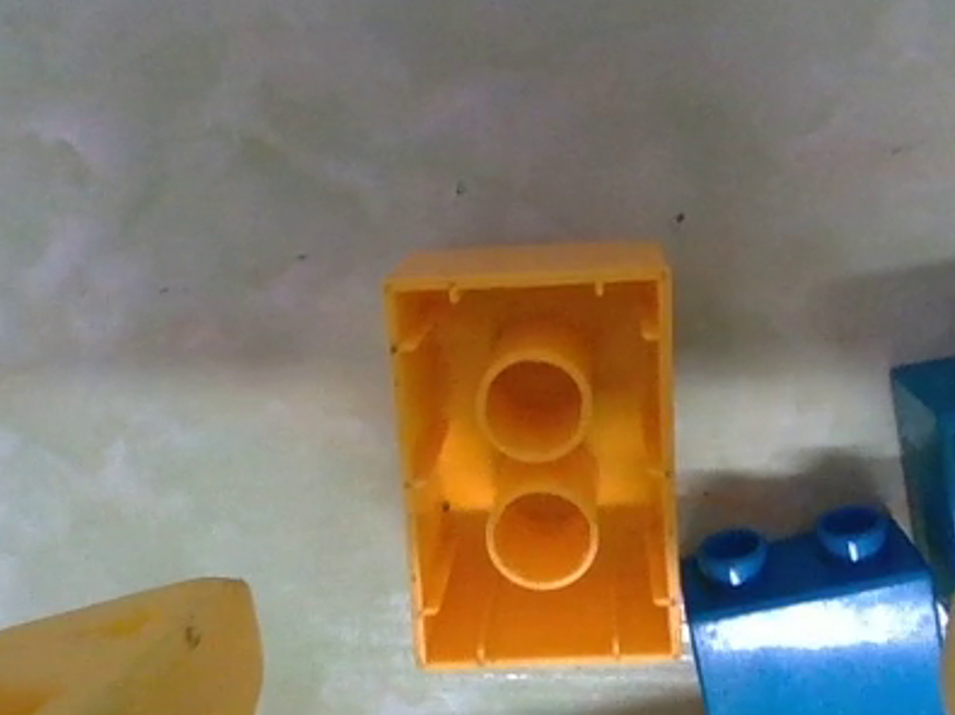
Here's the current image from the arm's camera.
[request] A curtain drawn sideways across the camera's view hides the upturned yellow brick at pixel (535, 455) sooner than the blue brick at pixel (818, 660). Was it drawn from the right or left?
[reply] left
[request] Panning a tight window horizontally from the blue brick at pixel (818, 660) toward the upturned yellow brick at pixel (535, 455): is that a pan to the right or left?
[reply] left
